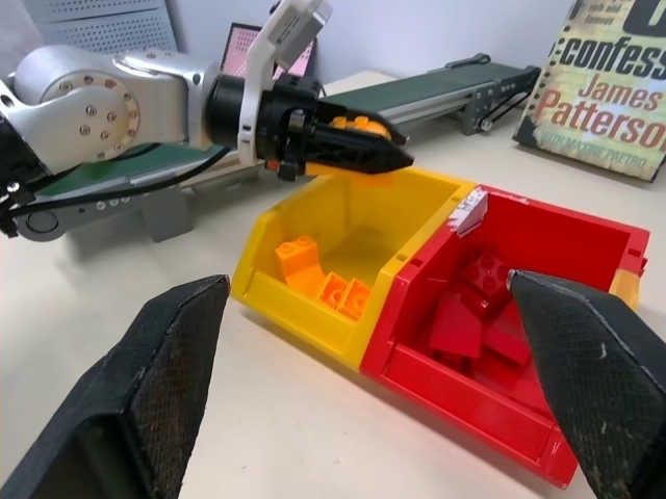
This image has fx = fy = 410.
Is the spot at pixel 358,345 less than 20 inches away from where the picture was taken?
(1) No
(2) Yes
(2)
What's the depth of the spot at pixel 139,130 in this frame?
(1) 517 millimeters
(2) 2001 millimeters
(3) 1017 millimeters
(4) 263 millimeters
(4)
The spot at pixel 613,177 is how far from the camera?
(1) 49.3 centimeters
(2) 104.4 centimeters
(1)
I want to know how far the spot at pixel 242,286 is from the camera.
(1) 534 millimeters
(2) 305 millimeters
(2)
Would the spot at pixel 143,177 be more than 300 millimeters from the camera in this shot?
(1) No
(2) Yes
(2)
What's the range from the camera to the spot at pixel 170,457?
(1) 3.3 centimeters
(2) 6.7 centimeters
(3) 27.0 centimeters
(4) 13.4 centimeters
(2)
